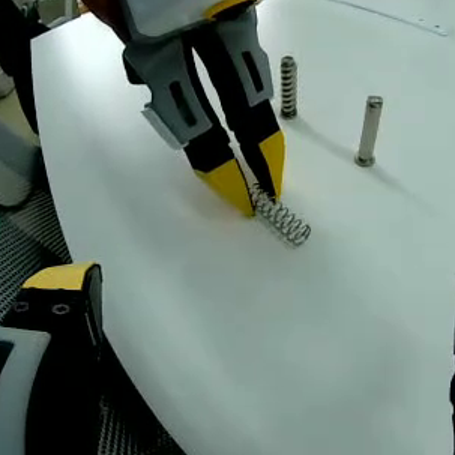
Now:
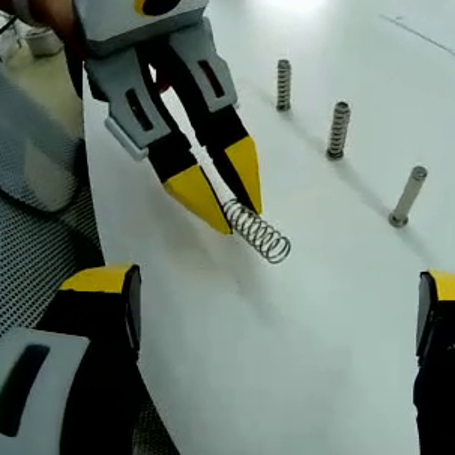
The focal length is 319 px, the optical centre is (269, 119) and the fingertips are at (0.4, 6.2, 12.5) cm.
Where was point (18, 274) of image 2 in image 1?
out of view
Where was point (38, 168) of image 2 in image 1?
out of view
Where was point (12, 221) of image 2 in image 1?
out of view
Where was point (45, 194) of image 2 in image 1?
[2, 196]
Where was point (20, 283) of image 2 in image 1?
out of view
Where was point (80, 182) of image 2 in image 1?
[38, 186]
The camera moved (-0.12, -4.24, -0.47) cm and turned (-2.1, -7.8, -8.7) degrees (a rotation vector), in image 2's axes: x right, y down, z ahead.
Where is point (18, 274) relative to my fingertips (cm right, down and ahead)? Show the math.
Match in image 1: out of view, so can't triangulate
Depth by eye ≈ 15.3 cm
Right of the camera ≈ -17.7 cm
Down from the camera ≈ 10.9 cm
Offset = (right, down, depth) - fingertips = (-17.7, 10.9, 15.3) - (0.4, 6.2, 12.5) = (-18.1, 4.7, 2.8) cm
Between the fingers? no
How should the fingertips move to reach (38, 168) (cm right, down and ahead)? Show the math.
Match in image 1: out of view, so can't triangulate
Depth by eye ≈ 24.3 cm
Right of the camera ≈ -22.0 cm
Down from the camera ≈ 4.7 cm
Offset = (right, down, depth) - fingertips = (-22.0, 4.7, 24.3) - (0.4, 6.2, 12.5) = (-22.4, -1.5, 11.8) cm
Between the fingers? no
